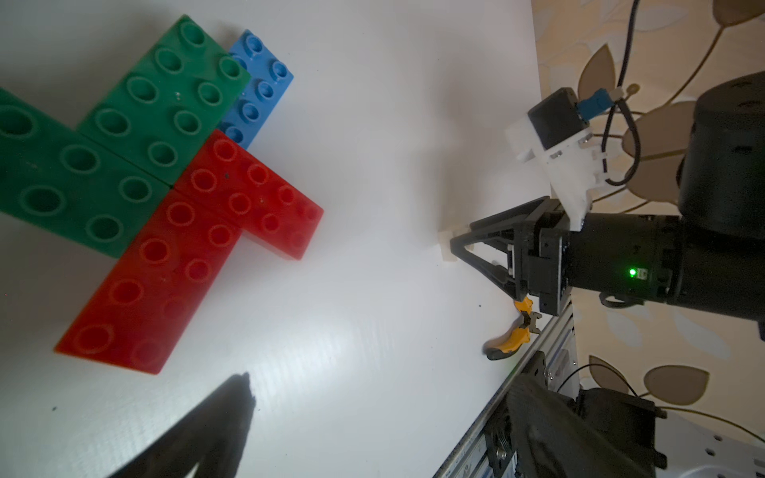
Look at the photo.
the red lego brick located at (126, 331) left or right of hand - left
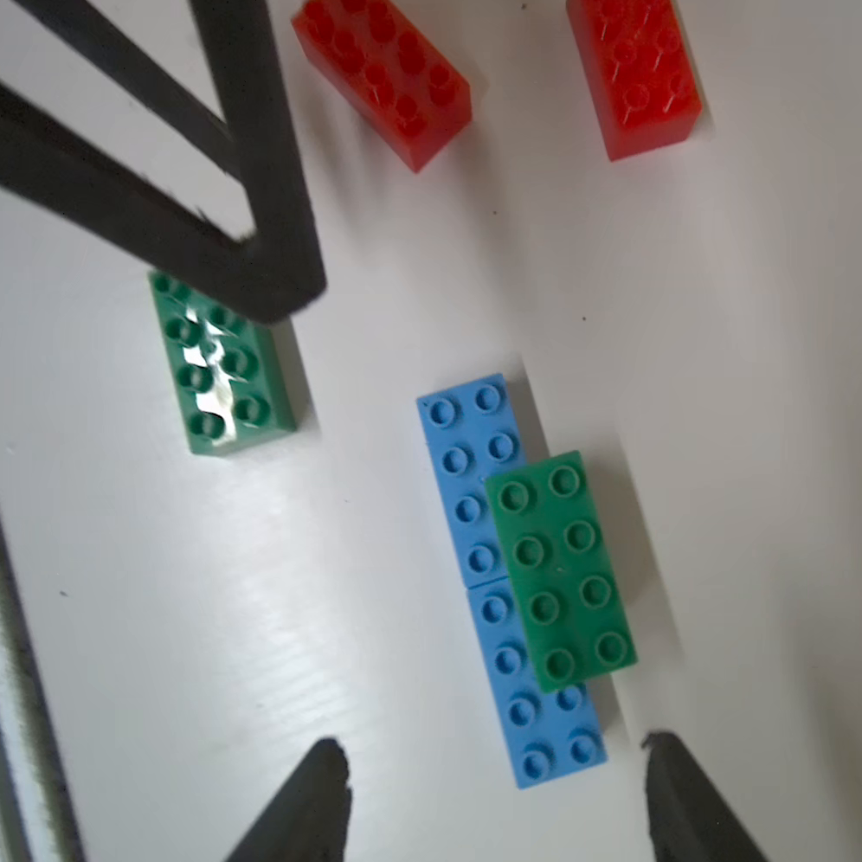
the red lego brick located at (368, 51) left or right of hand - left
